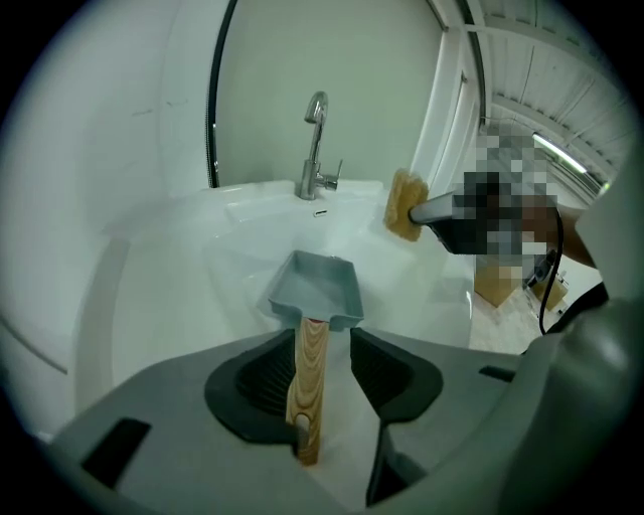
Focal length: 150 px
How much distance lies between the faucet @ 316,151 and the handle @ 310,372, point to point in centimeters? 45cm.
Where along the depth axis is the pan @ 317,289, counting from the camera in centimeters? 35cm.
Am I right that the faucet @ 316,151 is closer to the camera than the spot at 303,138, or not? Yep.
For this image, determine the depth of the handle @ 310,372. Measure in centimeters. 13cm.
Could you estimate how far the spot at 327,148 is from the camera in centimeters? 61cm.
Which object lies further away from the lens, the spot at 202,182 or the spot at 369,270? The spot at 369,270.
What's the range from the camera to the spot at 185,254 in centimeters? 21cm.
